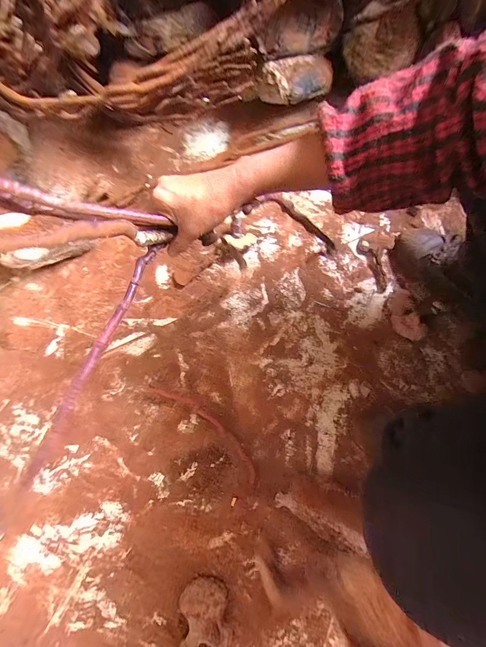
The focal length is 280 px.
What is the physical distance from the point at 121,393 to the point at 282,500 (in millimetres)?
336

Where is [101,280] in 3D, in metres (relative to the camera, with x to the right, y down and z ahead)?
(-0.286, -0.087, 0.575)

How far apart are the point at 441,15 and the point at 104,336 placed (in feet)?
2.72

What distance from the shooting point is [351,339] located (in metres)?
0.54

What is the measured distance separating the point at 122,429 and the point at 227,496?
8.74 inches

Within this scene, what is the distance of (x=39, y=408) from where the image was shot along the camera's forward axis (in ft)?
1.74

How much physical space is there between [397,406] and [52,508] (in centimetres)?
63.2

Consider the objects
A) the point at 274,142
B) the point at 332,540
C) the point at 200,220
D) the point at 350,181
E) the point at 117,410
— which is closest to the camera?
the point at 350,181

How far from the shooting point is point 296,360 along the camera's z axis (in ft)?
1.75

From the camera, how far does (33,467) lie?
0.51m

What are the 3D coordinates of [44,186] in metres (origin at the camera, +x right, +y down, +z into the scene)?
(-0.434, -0.300, 0.620)

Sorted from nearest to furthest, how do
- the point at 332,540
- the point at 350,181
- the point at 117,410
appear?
the point at 350,181 → the point at 332,540 → the point at 117,410

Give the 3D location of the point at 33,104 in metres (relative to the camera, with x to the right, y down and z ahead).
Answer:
(-0.304, -0.317, 0.412)

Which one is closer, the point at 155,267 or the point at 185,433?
the point at 185,433

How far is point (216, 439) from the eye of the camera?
0.51 m

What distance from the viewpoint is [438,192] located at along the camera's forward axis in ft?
0.87

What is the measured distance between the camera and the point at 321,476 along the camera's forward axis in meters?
0.48

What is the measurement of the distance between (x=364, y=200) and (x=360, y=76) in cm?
56.1

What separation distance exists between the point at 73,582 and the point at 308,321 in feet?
1.97

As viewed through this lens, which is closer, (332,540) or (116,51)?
(332,540)

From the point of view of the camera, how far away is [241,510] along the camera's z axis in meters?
0.48

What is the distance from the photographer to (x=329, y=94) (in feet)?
2.12

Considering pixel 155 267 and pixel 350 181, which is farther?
pixel 155 267
